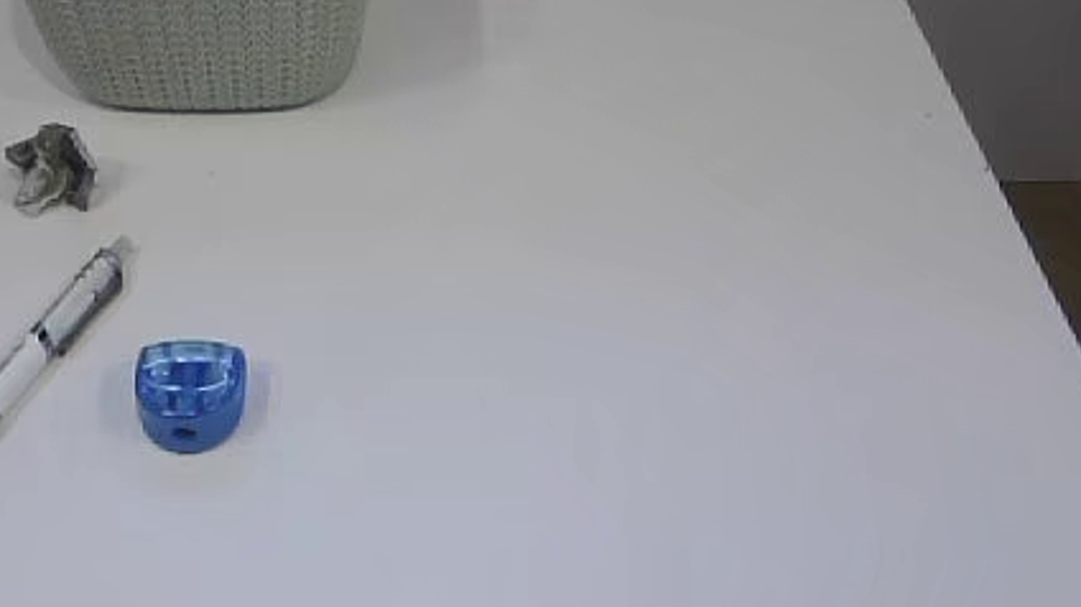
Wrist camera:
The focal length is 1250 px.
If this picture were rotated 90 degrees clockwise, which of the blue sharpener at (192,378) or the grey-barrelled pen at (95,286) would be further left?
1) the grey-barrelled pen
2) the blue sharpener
2) the blue sharpener
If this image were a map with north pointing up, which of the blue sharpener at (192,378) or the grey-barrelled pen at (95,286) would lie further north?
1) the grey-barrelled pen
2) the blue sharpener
1) the grey-barrelled pen
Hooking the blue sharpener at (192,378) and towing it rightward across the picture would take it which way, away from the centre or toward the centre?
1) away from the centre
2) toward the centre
2) toward the centre
